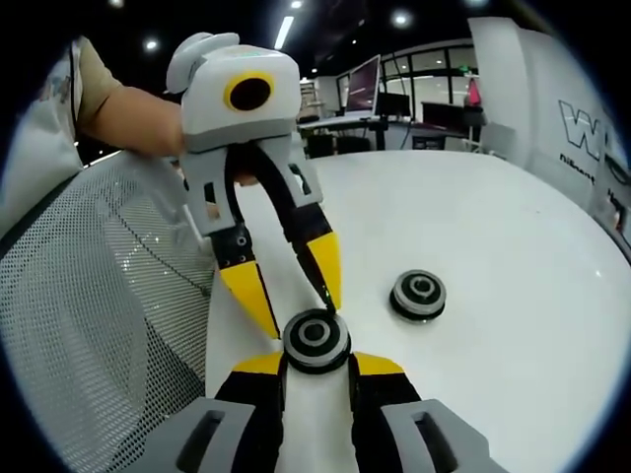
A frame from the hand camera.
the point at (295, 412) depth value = 3.8 inches
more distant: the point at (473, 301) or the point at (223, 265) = The point at (473, 301)
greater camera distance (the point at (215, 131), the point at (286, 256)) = The point at (286, 256)
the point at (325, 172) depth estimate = 16.1 inches
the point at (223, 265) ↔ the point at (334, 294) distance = 2.6 inches
